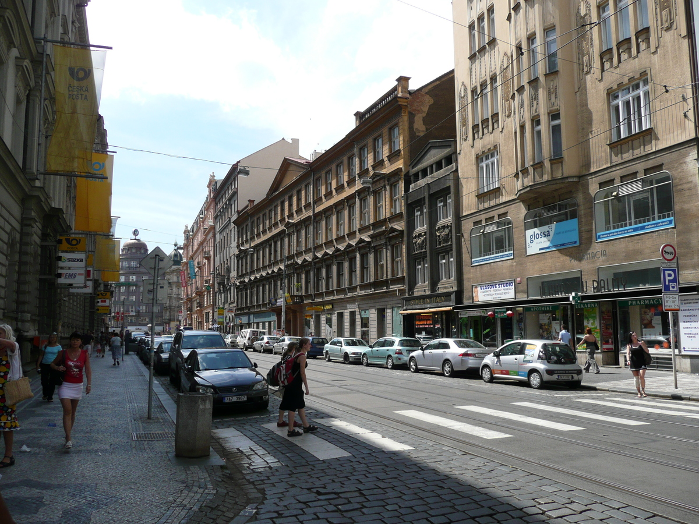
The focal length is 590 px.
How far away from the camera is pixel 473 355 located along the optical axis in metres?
21.4

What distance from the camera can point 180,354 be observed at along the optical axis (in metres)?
17.4

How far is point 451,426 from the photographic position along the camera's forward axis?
10281mm

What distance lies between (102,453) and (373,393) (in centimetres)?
884

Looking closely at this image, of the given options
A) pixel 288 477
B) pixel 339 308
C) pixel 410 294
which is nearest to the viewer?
pixel 288 477

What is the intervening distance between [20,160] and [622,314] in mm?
21378

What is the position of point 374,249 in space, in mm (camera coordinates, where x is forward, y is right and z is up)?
(39406, 1689, 835)

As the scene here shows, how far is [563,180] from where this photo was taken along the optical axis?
23.8m

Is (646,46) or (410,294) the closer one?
(646,46)

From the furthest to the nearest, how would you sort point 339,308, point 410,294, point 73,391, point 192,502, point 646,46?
1. point 339,308
2. point 410,294
3. point 646,46
4. point 73,391
5. point 192,502

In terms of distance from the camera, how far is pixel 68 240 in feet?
78.0

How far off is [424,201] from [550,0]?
41.4 ft

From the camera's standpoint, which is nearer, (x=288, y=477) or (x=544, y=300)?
(x=288, y=477)

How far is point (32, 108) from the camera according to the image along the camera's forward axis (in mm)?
19828

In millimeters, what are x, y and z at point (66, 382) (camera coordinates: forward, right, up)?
(8617, -4122, -1762)

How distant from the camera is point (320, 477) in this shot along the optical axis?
7043 millimetres

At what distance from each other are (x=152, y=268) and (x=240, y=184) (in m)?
61.7

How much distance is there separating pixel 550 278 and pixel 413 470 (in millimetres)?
19742

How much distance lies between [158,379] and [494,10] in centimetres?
2332

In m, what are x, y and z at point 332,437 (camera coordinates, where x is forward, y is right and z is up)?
(9.49, -0.27, -2.82)

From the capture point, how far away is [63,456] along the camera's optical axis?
7.90m

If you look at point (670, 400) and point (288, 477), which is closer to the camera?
point (288, 477)

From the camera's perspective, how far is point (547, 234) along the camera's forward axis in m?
25.3
